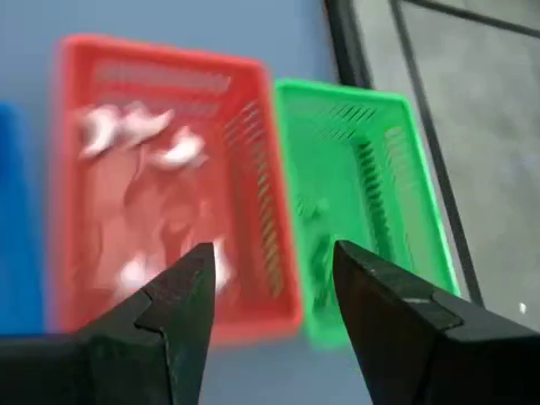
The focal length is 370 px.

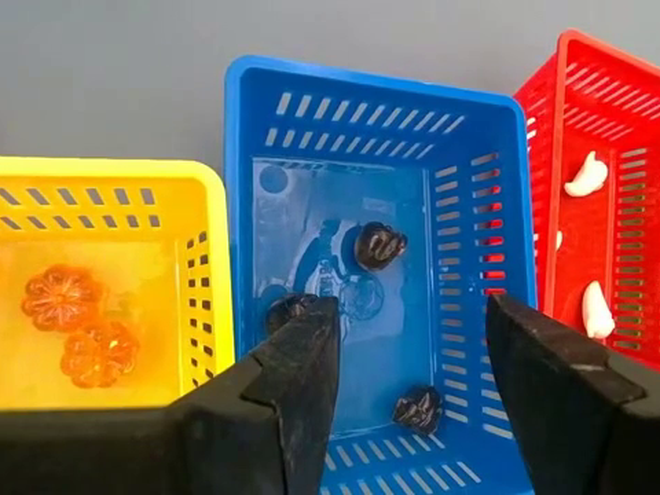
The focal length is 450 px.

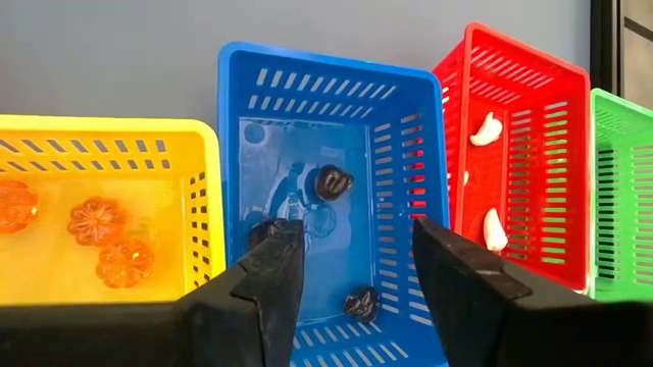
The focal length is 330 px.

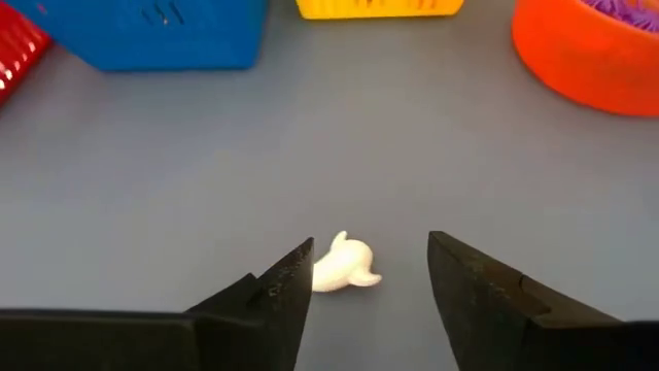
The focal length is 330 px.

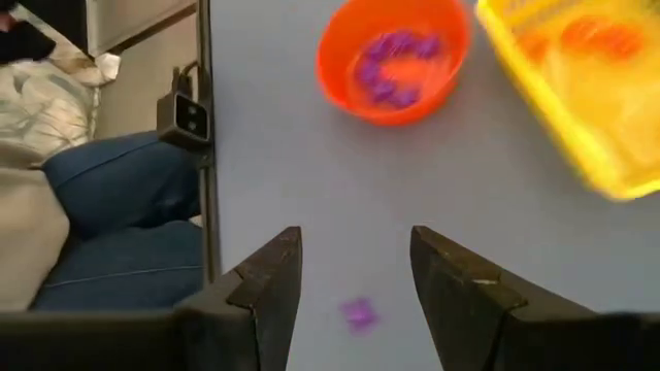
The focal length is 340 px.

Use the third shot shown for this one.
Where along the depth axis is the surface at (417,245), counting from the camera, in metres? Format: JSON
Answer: {"result_m": 0.100}
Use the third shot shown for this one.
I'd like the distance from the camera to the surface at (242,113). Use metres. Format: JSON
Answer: {"result_m": 0.184}
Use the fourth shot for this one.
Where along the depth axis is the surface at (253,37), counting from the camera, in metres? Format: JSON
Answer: {"result_m": 0.170}
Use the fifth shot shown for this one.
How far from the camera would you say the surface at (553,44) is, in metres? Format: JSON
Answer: {"result_m": 0.244}
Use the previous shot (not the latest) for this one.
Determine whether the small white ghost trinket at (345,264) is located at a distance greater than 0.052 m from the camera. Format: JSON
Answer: {"result": true}
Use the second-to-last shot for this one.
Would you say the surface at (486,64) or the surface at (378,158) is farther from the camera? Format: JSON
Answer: {"result": "surface at (486,64)"}
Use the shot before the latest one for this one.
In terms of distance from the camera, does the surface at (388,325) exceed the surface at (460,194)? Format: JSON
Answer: {"result": false}
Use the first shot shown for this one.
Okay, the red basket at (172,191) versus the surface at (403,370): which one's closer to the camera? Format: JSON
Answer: {"result": "surface at (403,370)"}
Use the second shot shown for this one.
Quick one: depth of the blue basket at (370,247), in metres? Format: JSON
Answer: {"result_m": 0.193}
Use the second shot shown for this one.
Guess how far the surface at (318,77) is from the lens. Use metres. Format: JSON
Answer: {"result_m": 0.147}
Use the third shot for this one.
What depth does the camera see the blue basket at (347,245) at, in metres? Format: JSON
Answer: {"result_m": 0.205}
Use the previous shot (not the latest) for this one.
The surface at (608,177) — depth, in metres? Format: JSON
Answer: {"result_m": 0.147}
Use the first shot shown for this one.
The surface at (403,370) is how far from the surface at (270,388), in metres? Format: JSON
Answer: {"result_m": 0.172}
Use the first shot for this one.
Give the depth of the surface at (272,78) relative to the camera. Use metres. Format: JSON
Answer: {"result_m": 0.293}
